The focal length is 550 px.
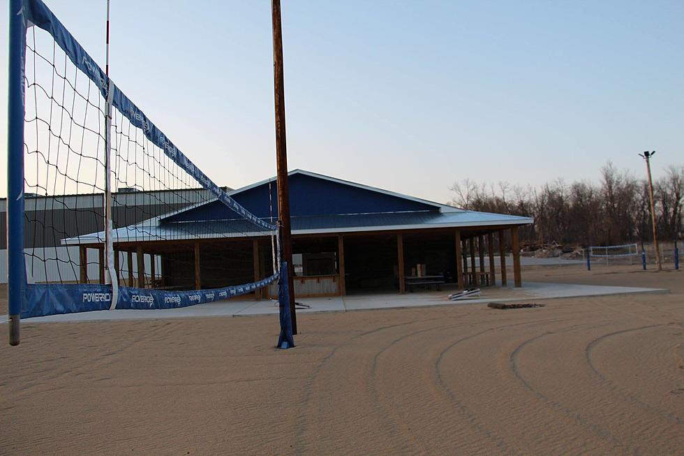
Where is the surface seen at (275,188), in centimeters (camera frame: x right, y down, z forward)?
(-268, -157, 2200)

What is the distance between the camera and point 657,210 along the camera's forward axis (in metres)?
68.1

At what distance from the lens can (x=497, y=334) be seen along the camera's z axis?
30.3 feet

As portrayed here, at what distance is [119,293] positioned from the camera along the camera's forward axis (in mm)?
3660

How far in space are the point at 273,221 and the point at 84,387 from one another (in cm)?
1463

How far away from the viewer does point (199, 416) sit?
16.9ft

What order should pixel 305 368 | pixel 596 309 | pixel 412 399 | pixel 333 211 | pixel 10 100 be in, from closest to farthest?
1. pixel 10 100
2. pixel 412 399
3. pixel 305 368
4. pixel 596 309
5. pixel 333 211

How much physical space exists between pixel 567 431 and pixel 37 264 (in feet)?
106

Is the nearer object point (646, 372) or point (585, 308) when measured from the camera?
point (646, 372)

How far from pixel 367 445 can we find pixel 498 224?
15.2 m

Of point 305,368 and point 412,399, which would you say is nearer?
point 412,399

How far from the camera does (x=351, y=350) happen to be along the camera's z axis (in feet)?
27.5

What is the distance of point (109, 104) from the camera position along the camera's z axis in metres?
3.88

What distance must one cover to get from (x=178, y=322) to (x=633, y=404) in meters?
10.9

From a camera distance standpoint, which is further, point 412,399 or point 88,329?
point 88,329

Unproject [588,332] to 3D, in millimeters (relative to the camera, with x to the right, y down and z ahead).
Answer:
(4120, 1748, 9148)

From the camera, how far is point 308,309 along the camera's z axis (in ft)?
50.0

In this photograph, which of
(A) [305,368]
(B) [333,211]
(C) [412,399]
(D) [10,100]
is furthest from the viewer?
(B) [333,211]

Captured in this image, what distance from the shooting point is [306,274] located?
22641 millimetres

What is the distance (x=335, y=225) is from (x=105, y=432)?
1525 centimetres

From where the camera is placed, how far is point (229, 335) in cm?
1062

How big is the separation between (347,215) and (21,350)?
1443cm

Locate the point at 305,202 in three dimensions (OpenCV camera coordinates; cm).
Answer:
(-153, -108, 2286)
